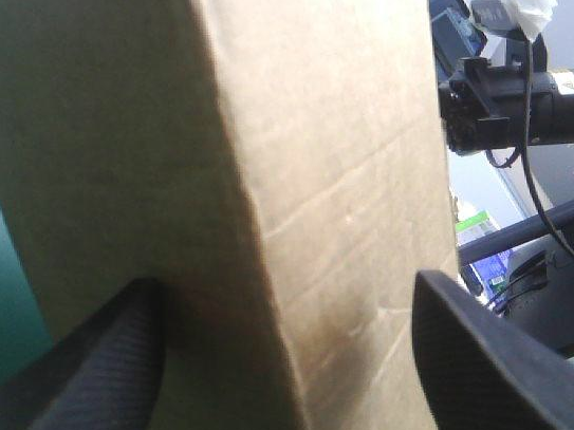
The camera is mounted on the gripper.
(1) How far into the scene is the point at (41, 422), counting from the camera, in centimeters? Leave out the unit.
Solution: 7
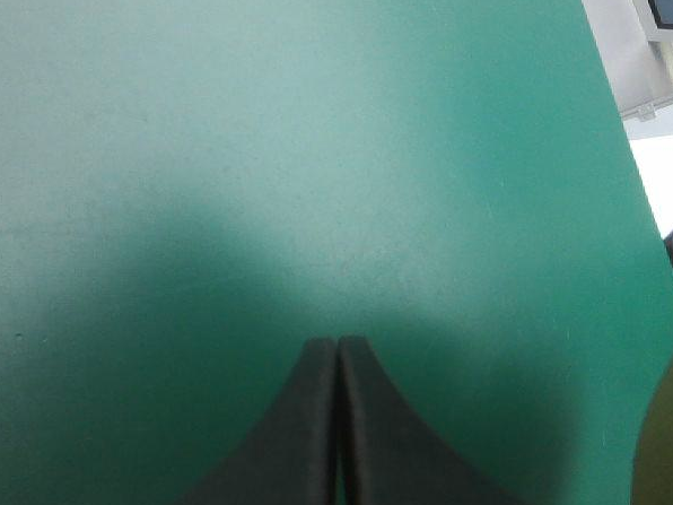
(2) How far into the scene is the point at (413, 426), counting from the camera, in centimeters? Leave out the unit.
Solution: 8
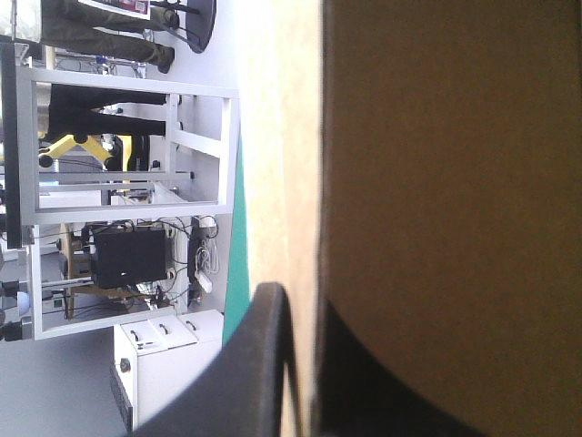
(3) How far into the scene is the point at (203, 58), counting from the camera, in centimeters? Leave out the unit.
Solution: 246
